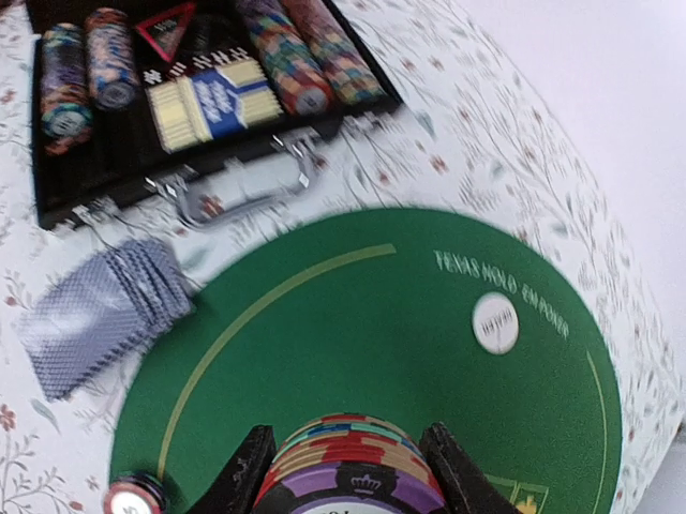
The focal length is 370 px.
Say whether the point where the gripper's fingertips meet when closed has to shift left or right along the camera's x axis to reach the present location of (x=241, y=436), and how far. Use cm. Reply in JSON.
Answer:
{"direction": "left", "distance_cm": 6.8}

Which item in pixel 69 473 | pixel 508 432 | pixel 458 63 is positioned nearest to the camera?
pixel 69 473

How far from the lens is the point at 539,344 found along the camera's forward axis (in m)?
0.292

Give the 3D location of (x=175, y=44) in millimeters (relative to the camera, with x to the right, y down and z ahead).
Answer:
(-147, -183, 257)

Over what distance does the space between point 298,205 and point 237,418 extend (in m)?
0.158

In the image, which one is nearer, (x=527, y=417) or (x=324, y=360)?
(x=324, y=360)

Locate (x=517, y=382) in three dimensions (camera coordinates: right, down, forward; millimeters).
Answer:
(147, 109, 275)

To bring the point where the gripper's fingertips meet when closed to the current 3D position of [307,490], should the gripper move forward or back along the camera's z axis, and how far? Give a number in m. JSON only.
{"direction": "back", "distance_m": 0.033}

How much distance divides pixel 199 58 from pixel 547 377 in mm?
415

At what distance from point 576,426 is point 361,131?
34.7 centimetres

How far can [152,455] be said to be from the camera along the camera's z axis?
0.626 ft

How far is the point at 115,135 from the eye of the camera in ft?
0.764

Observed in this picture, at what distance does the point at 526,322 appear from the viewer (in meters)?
0.294

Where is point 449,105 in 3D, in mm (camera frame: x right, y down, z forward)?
(109, -155, 348)

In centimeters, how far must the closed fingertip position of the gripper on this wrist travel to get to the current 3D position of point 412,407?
17.1

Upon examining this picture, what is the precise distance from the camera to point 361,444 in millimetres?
74

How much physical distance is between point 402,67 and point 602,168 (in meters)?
0.285

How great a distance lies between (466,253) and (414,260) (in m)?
0.052

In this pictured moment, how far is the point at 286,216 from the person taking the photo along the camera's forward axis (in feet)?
0.869

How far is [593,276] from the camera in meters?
0.341

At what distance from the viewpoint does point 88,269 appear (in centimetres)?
19.0

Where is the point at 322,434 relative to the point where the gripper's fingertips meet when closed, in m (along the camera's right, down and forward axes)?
(-0.007, -0.010, -0.014)

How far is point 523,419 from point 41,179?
42.2cm

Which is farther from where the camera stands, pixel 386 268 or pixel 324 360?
pixel 386 268

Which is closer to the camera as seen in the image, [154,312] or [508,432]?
[154,312]

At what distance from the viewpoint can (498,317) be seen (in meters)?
0.285

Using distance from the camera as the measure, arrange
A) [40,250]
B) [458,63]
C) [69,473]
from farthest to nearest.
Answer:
[458,63] > [40,250] > [69,473]
